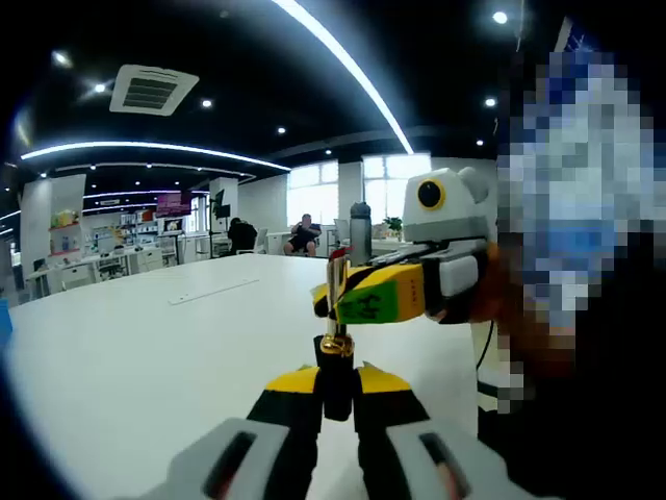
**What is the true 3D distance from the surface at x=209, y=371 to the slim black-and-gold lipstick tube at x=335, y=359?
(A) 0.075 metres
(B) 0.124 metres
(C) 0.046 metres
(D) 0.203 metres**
D

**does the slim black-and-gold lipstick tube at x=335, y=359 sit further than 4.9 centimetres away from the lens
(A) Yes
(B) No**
A

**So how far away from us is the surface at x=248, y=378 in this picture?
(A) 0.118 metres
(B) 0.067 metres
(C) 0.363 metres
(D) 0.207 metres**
D

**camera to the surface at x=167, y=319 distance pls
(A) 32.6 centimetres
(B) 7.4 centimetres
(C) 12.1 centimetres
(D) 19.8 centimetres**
A

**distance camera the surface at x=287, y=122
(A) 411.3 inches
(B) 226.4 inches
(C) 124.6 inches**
C

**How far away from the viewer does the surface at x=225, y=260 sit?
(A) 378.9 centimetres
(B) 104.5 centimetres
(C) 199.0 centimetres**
B

